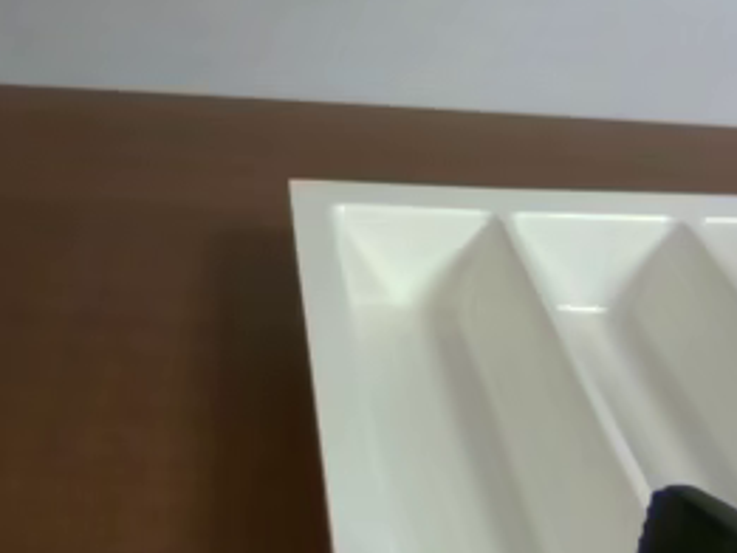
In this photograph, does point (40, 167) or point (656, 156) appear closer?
point (40, 167)

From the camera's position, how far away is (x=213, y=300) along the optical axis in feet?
1.36

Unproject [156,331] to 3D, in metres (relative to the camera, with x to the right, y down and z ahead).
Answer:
(-0.092, 0.024, 0.392)

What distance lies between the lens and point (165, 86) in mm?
608

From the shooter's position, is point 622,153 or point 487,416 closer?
point 487,416

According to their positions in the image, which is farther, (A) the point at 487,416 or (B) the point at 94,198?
(B) the point at 94,198

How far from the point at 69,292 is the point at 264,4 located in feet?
0.87

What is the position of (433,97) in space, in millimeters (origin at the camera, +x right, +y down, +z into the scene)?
(42, -122, 632)

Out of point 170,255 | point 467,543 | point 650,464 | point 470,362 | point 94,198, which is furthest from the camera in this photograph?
point 94,198

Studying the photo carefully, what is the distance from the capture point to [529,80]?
2.075 ft

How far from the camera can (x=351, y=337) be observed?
0.31m

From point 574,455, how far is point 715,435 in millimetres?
89

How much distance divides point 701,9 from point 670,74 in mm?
45

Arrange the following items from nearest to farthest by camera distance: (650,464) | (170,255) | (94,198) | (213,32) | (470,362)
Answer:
(650,464), (470,362), (170,255), (94,198), (213,32)

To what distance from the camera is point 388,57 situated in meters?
0.61

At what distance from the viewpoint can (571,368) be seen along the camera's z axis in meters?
0.32

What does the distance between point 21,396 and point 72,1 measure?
32.5 cm

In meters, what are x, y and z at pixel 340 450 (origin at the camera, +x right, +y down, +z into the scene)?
(-0.009, 0.049, 0.266)

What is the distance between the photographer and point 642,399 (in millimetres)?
397

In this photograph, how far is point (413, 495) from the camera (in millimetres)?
334

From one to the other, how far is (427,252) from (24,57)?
1.127ft

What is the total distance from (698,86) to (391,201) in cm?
34.0

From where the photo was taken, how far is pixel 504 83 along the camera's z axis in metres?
0.63
